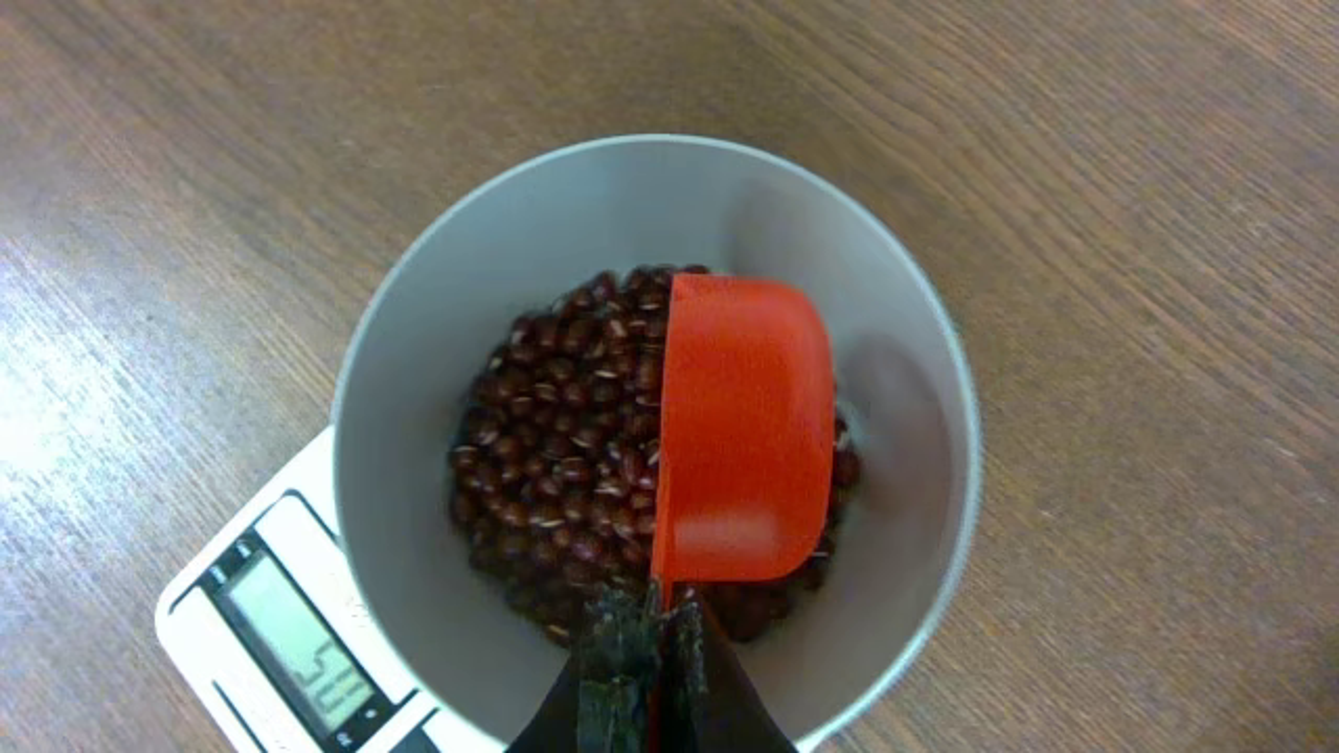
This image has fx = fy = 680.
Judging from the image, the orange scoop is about 5.0 cm long.
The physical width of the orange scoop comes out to 2.8 cm.
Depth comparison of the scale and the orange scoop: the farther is the scale.
